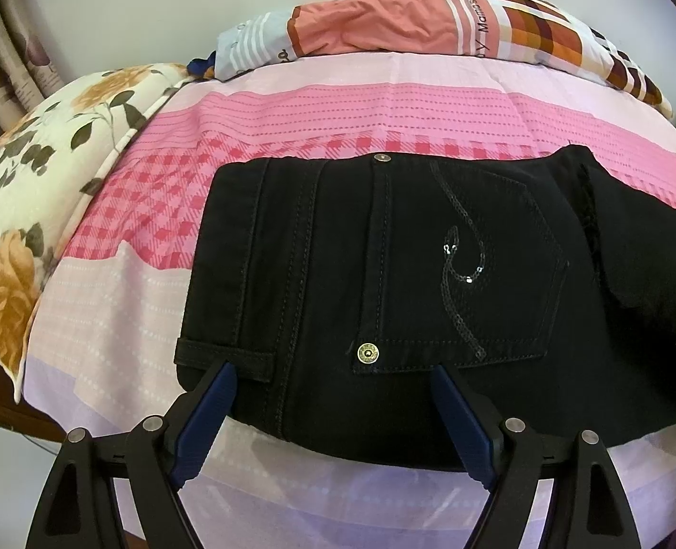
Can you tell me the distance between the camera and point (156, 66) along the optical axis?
373mm

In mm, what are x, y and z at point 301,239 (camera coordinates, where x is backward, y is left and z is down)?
(-142, 18, -17)

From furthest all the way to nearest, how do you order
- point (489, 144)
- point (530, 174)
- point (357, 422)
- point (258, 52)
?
point (258, 52)
point (489, 144)
point (530, 174)
point (357, 422)

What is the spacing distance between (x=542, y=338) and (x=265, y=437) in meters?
0.155

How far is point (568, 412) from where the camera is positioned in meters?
0.103

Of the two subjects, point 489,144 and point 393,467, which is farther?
point 489,144

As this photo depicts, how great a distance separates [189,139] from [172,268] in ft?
0.694

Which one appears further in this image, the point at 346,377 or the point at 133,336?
the point at 133,336

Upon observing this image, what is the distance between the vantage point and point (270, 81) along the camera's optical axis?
37.0cm

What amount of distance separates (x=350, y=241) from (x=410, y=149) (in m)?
0.139

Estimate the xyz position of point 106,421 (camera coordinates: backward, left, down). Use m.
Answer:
(-0.125, 0.147, 0.092)

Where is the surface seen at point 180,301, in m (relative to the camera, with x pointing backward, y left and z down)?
(-0.186, 0.112, 0.019)

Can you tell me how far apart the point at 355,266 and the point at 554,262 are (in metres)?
0.116

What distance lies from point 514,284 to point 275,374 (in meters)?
0.127

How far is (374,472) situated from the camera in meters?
0.118

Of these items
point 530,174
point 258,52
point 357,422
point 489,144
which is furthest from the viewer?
point 258,52

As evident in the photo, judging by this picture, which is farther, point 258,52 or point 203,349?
point 258,52

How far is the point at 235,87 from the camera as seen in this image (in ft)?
1.235

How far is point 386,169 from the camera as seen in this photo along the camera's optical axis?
6.09 inches

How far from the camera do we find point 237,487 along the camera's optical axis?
0.398 feet

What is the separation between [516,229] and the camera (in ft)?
0.469

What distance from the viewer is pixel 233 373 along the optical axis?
111mm

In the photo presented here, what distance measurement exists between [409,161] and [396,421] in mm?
139
